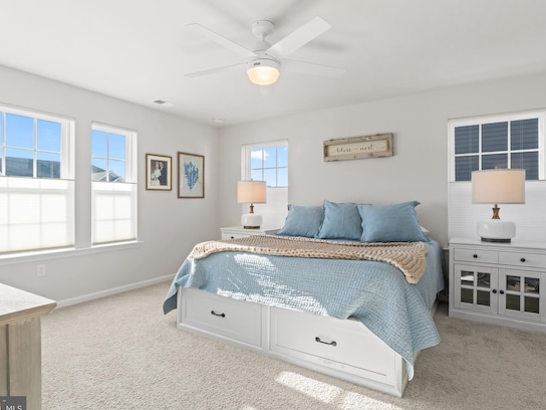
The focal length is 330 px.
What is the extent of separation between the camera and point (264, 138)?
16.3 feet

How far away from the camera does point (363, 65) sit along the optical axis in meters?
3.05

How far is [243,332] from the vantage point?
8.34 feet

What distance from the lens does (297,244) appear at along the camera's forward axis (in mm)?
3115

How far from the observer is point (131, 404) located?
1.86 meters

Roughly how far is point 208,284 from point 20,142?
7.88 feet

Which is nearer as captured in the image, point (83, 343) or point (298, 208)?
point (83, 343)

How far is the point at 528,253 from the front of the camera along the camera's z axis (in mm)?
2840

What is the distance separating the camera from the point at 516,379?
2.06 metres

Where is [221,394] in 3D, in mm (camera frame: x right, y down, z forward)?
(-299, 1097, 1945)

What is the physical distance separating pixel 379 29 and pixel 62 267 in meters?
3.74

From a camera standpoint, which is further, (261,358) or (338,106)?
(338,106)

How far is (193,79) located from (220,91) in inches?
16.2

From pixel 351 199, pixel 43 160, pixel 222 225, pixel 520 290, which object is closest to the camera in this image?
pixel 520 290

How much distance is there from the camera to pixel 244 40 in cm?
258

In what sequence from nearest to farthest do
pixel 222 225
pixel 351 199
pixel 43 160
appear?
pixel 43 160
pixel 351 199
pixel 222 225

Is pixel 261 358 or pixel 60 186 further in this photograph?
pixel 60 186

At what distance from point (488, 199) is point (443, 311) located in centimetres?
120

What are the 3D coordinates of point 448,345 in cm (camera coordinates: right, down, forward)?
(135, 108, 256)

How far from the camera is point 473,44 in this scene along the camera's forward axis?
263 centimetres

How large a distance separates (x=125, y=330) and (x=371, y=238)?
2.41 meters

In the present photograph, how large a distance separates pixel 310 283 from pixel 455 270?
1.78 m

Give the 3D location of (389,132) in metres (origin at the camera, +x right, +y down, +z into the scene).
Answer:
(1.40, -0.87, 3.99)
